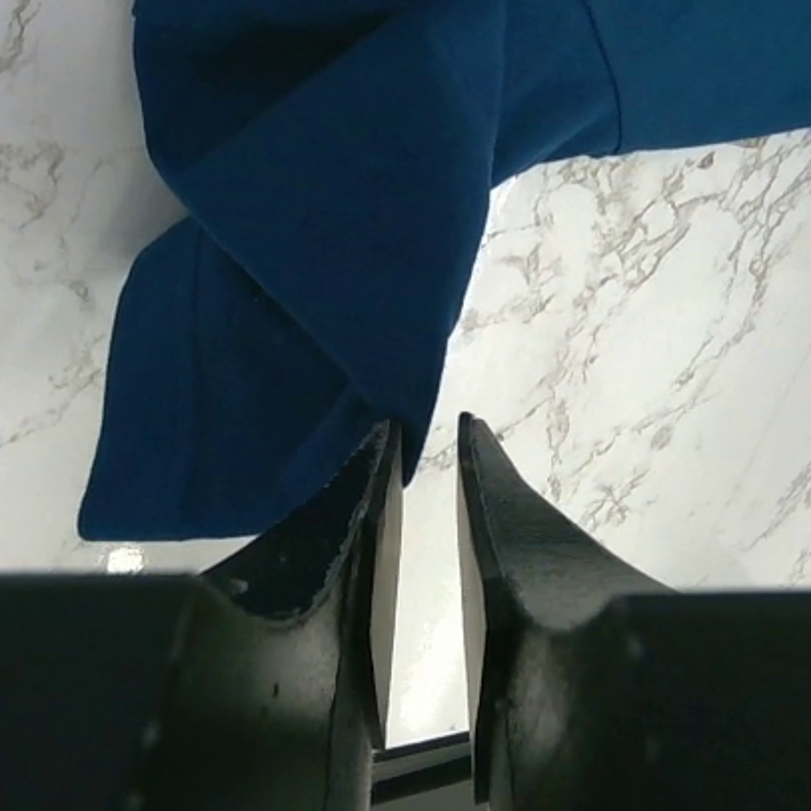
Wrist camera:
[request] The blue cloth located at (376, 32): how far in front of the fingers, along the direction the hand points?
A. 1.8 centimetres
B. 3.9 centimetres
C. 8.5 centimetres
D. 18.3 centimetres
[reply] C
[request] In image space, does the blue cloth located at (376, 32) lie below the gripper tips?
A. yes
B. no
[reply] B
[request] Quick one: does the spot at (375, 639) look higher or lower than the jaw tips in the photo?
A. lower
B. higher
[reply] A
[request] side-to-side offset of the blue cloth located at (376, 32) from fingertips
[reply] Left by 1.1 centimetres.
